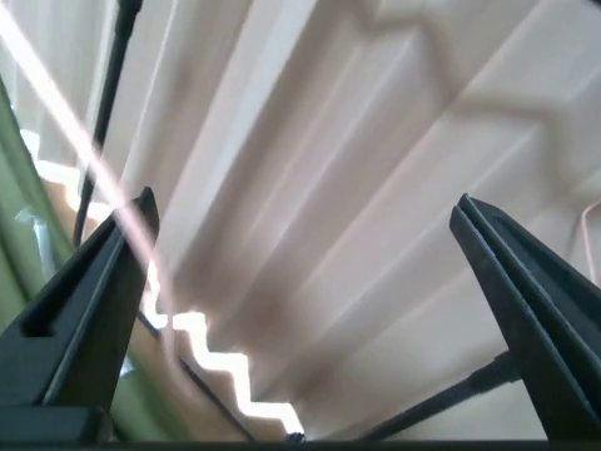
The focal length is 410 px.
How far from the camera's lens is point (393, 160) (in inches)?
25.05

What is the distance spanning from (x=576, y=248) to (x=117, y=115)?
91.4cm

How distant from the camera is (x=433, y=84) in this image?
558 millimetres

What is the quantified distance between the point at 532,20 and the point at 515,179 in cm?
19.9

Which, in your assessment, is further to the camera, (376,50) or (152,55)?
(152,55)

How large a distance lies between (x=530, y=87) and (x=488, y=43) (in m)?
0.07

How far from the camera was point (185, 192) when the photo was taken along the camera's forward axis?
0.89 meters

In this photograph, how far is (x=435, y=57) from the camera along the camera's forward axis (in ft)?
1.79

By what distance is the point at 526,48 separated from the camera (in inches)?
19.30

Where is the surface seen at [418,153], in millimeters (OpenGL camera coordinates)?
(176, 107, -611)

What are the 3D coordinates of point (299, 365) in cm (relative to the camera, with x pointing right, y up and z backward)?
(-0.2, -33.2, -96.0)

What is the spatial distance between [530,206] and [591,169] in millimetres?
82

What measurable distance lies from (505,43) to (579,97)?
4.35 inches

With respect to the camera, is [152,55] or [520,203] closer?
[520,203]

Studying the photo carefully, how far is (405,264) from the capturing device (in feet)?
2.33

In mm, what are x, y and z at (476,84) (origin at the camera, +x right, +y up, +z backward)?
(227, 182, -531)

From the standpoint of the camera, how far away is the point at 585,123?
1.658 feet

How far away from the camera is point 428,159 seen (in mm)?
608

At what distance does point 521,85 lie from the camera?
1.689 feet

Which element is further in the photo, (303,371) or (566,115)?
(303,371)

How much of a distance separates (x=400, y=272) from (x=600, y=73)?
0.39m
